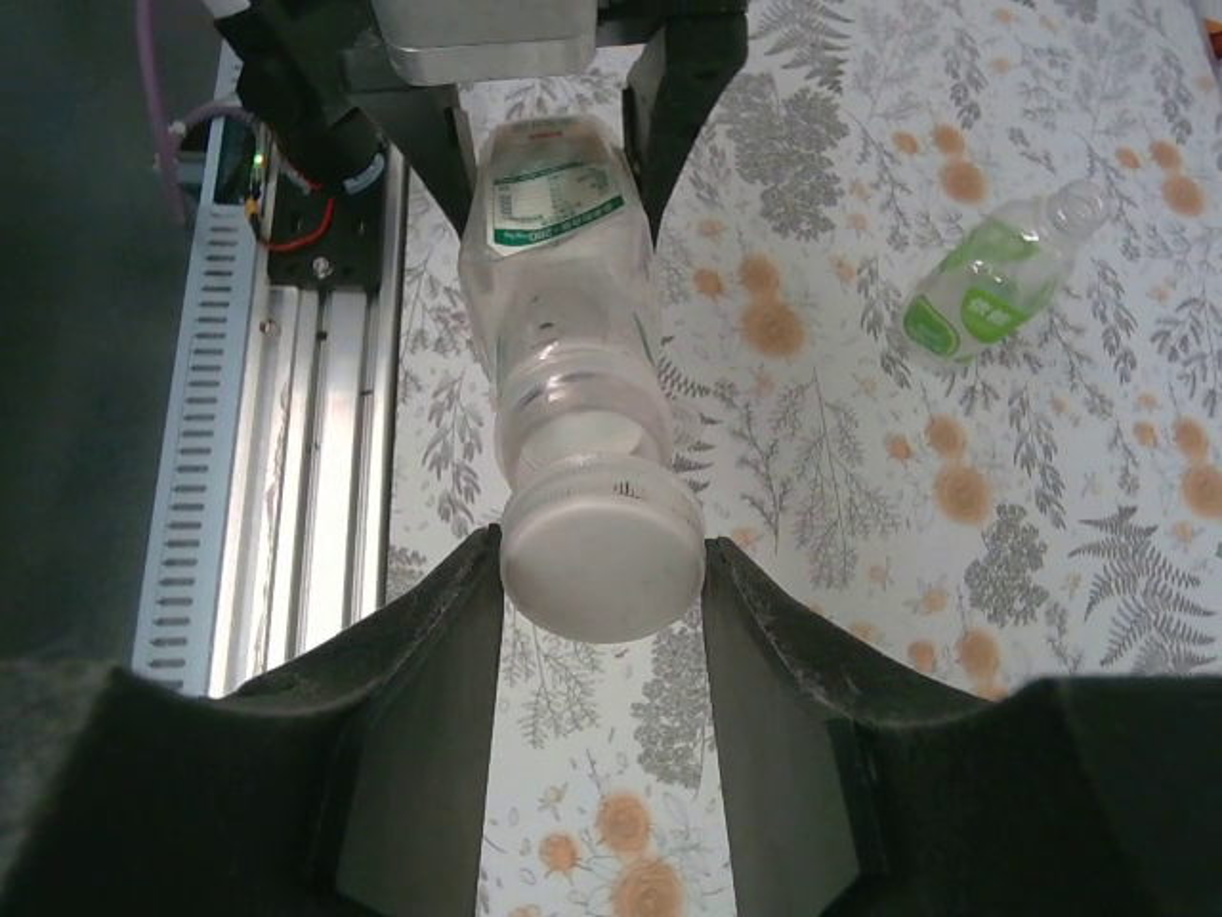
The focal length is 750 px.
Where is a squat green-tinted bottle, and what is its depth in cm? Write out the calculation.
Pixel: (993, 287)
Edge pixels: (925, 351), (1091, 185)
Size in pixels = √((1091 - 925)² + (351 - 185)²) = 235 px
Real size ≈ 14.1 cm
Depth = focal length · real size / size in pixels = 750 · 14.1 / 235 = 45.0 cm
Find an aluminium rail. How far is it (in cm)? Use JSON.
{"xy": [287, 383], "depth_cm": 46.6}
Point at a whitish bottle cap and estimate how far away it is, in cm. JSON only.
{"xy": [596, 551], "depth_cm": 13.6}
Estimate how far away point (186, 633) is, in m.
0.417
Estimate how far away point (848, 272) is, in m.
0.555
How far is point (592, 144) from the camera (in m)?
0.256
